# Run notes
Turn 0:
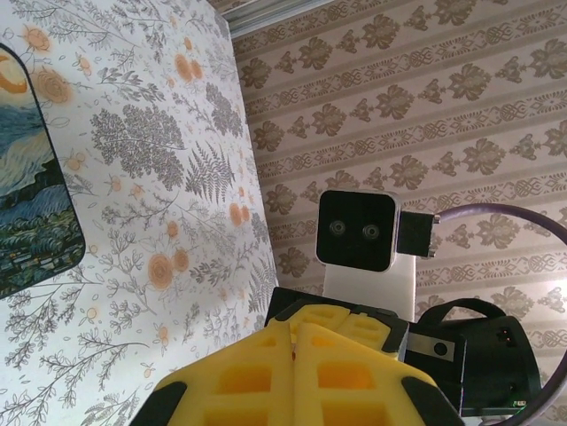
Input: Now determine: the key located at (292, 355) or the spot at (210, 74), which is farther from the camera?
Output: The spot at (210, 74)
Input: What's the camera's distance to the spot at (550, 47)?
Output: 0.592 m
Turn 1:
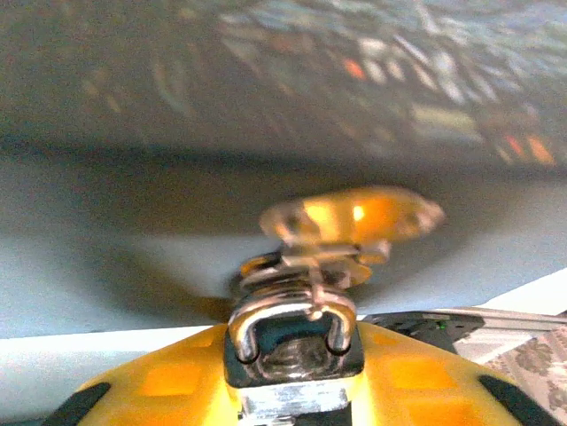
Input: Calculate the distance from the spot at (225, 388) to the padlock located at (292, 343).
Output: 0.020 m
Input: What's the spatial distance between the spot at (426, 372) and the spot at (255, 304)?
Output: 0.040 m
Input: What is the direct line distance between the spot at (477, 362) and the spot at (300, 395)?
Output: 0.724 m
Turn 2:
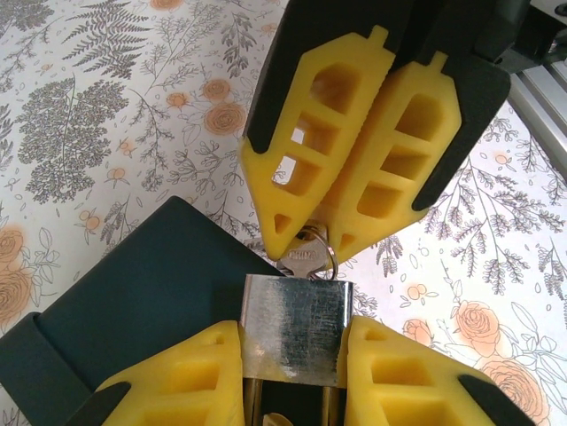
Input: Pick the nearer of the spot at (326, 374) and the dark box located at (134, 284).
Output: The spot at (326, 374)
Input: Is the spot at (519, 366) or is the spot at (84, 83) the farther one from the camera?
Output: The spot at (84, 83)
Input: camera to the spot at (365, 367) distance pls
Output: 0.068 m
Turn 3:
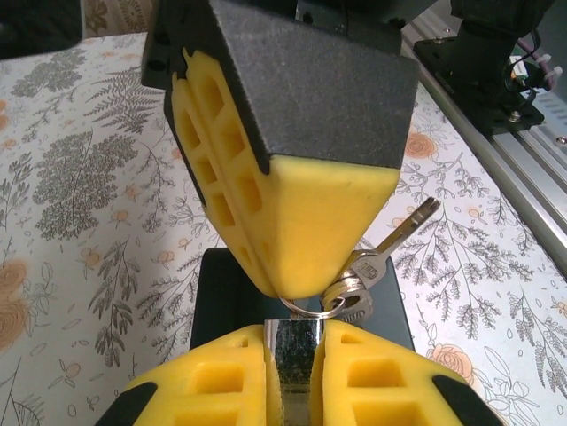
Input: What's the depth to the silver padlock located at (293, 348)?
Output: 0.078 m
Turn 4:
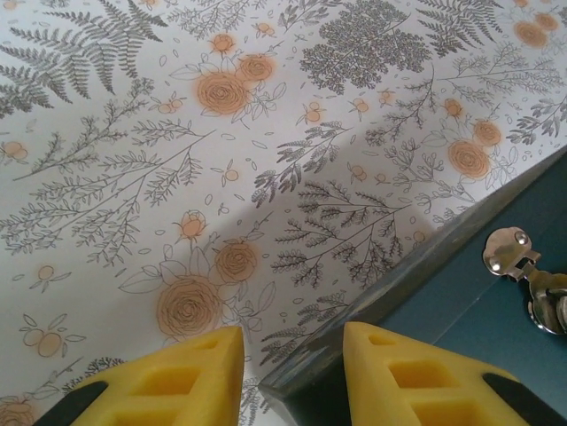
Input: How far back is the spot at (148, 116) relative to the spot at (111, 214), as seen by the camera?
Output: 0.035 m
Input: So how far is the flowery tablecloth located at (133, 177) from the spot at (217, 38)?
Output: 0.155 m
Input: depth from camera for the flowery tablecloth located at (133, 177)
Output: 0.241 m
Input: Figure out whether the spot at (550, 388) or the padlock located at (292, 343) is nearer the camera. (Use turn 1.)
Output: The padlock located at (292, 343)
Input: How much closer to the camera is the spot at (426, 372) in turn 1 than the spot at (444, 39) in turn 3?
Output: 0.412 m
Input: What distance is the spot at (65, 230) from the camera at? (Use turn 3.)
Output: 0.310 m
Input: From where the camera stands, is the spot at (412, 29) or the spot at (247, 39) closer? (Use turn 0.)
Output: The spot at (412, 29)
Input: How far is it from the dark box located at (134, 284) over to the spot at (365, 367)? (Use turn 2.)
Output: 0.078 m
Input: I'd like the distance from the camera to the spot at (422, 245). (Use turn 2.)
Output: 0.247 m
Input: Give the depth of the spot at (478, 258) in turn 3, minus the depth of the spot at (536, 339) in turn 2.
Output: 0.063 m
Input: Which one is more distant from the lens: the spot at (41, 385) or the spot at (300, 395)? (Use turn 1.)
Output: The spot at (41, 385)
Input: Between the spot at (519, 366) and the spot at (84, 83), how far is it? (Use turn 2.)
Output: 0.438 m
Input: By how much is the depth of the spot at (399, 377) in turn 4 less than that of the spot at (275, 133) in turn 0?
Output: 0.686 m
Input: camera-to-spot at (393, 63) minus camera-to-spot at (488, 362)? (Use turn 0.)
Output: 0.465 m
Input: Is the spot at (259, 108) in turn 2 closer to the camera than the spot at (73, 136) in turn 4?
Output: Yes
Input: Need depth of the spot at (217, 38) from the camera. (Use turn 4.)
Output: 0.307 m
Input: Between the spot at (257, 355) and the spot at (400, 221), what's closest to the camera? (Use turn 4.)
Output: The spot at (257, 355)
